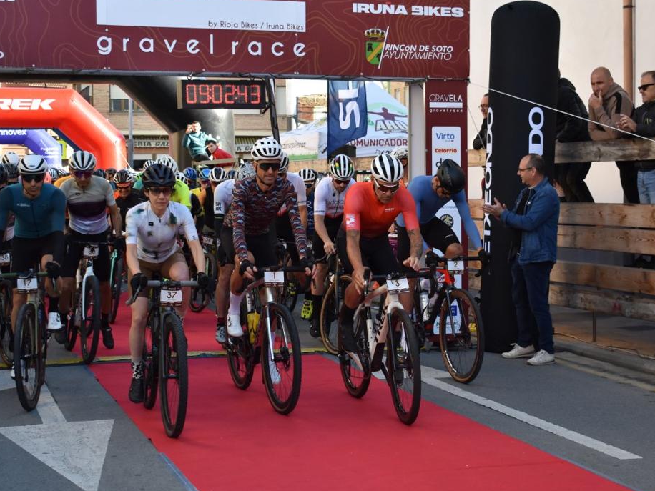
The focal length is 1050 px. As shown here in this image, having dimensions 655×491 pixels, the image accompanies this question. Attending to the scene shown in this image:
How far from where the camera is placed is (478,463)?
6624mm

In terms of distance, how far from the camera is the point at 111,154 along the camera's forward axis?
1172 inches

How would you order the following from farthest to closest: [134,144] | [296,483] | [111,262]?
[134,144], [111,262], [296,483]

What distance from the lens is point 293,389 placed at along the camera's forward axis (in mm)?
7723

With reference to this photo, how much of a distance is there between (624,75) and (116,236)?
9282 mm

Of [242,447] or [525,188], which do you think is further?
[525,188]

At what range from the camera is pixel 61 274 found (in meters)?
10.8

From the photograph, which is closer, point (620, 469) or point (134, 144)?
point (620, 469)

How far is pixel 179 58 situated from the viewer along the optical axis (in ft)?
34.4

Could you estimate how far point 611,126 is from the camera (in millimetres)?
11010

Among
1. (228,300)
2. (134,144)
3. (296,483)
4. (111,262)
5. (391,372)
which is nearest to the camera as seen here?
(296,483)

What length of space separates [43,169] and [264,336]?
2.91m

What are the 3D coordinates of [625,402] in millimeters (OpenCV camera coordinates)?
(2405, 1272, 8533)

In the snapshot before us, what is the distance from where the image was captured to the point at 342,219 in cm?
1266

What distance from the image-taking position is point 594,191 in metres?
17.5

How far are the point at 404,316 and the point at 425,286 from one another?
2578mm

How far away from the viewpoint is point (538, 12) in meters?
11.0

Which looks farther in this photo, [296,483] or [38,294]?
[38,294]

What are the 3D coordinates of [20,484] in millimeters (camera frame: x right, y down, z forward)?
(-1806, 1409, 6093)

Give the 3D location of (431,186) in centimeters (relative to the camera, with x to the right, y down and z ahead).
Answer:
(103, -59, 1045)

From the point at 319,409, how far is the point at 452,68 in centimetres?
491

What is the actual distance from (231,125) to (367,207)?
14.9m

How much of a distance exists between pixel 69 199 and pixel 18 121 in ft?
61.9
